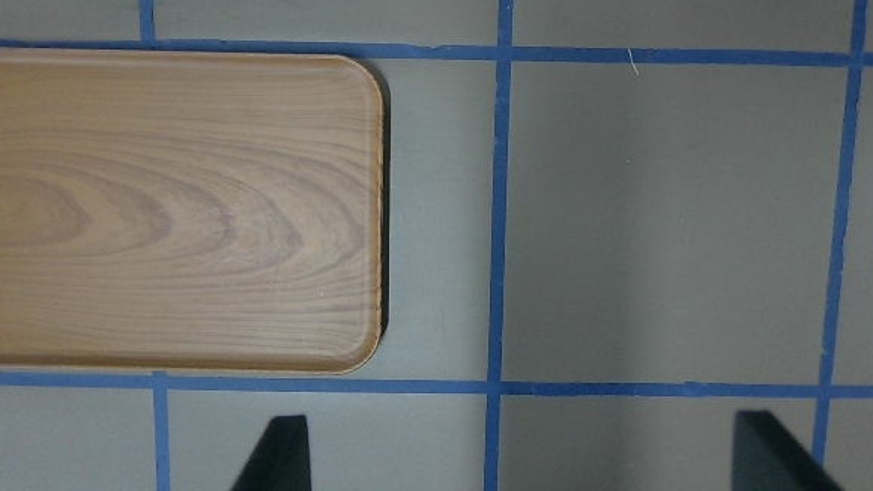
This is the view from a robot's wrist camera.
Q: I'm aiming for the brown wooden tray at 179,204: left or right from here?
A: left
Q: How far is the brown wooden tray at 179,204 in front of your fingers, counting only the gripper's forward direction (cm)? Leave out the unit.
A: 32.9
